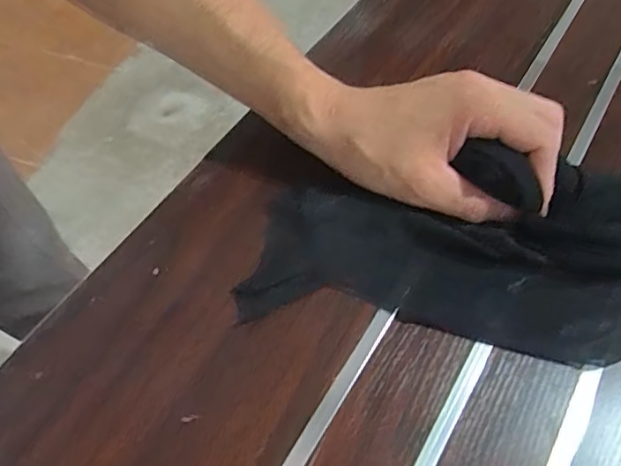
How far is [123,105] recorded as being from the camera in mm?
1646

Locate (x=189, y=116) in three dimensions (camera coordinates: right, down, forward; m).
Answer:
(-0.343, -0.329, 1.564)

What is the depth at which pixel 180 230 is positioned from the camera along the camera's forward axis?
32.0 cm

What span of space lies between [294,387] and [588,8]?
36.8cm

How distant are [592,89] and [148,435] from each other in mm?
346

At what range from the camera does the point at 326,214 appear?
30.6 cm

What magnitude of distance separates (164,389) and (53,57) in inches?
68.26

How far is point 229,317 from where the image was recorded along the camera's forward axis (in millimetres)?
284

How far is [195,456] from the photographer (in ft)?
0.813

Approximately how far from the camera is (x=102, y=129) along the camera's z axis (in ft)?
5.426

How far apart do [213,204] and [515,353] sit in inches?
7.37

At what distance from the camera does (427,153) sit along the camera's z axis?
280 millimetres

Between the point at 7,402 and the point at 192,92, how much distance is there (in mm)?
1374

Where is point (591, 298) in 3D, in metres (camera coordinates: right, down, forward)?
(0.143, 0.033, 0.271)

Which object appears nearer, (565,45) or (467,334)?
(467,334)

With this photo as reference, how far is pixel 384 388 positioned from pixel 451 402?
0.105 ft

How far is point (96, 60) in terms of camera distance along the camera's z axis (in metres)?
1.687

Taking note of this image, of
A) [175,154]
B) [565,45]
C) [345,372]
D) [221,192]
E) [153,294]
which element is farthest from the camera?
[175,154]

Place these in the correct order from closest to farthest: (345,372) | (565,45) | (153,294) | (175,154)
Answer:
(345,372)
(153,294)
(565,45)
(175,154)

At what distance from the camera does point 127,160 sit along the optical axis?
58.53 inches

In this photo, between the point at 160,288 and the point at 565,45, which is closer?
the point at 160,288

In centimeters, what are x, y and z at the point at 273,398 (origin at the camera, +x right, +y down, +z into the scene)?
(-1.7, 7.8, 25.9)

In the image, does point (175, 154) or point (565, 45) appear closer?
point (565, 45)
